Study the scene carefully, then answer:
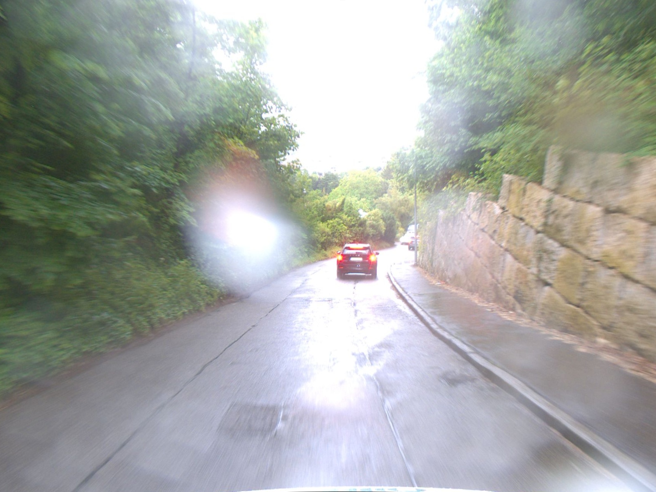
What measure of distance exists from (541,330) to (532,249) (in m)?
2.18

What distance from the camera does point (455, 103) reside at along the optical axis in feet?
80.1

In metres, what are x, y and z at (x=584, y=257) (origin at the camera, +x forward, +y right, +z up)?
(9.53, 3.71, -0.16)

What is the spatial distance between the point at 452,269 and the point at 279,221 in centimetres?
920

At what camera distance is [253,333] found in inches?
440

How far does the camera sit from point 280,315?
1425cm

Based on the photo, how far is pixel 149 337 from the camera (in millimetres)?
10539

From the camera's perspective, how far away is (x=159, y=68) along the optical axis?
10496 millimetres

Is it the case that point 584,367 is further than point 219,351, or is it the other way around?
point 219,351

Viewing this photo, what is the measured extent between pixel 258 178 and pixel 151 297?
49.7ft

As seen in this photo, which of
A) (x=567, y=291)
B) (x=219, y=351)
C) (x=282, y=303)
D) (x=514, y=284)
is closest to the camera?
(x=219, y=351)

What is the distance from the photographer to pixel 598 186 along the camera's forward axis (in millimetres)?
9361

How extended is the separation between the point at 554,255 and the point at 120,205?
6718 millimetres

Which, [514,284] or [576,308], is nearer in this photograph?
[576,308]

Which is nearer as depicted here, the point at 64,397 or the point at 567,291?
the point at 64,397

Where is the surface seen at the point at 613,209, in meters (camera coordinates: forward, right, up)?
(8.84, 3.84, 0.47)

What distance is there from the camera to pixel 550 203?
11.0 m

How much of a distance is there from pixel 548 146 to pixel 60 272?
333 inches

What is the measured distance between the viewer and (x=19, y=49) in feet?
26.5

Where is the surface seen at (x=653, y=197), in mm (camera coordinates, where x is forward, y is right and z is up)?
(7631, 3787, 538)

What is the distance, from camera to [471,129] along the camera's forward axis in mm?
26211

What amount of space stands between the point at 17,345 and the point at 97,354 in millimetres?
1663

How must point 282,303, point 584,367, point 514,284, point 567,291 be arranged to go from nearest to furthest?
point 584,367
point 567,291
point 514,284
point 282,303
